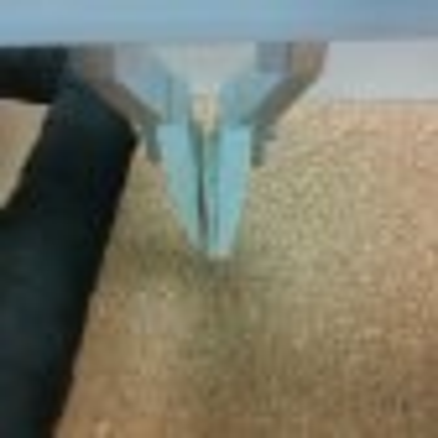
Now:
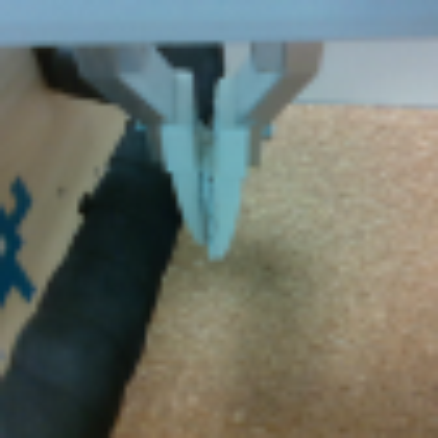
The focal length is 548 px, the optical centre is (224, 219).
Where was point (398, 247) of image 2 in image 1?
[276, 243]
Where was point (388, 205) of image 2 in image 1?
[268, 201]
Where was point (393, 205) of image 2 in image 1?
[273, 201]
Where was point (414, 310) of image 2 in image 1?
[287, 306]
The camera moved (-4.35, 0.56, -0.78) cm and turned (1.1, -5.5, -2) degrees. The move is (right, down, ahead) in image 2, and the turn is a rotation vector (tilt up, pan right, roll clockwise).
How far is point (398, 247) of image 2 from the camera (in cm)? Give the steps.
Same point in image 1: (276, 243)
Lens distortion: small
Corrected for the turn = (276, 243) rotated by (-1.1, 5.5, 2) degrees = (329, 257)
Parallax in x = 329 − 398 = -69 px
Pixels from centre = 329 − 224 = 105 px
Depth = (focal length × move right − pixels from centre × move ahead) ÷ parallax = (548 × (-4.35) − 105 × (-0.78)) ÷ (-69) = (-2383.8 − (-81.9)) ÷ (-69) = -2301.9 ÷ (-69) = 33.4 cm
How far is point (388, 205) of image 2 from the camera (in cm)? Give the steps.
Same point in image 1: (268, 201)
Lens distortion: small
Corrected for the turn = (268, 201) rotated by (-1.1, 5.5, 2) degrees = (322, 214)
Parallax in x = 322 − 388 = -66 px
Pixels from centre = 322 − 224 = 98 px
Depth = (focal length × move right − pixels from centre × move ahead) ÷ parallax = (548 × (-4.35) − 98 × (-0.78)) ÷ (-66) = (-2383.8 − (-76.44)) ÷ (-66) = -2307.36 ÷ (-66) = 35.0 cm
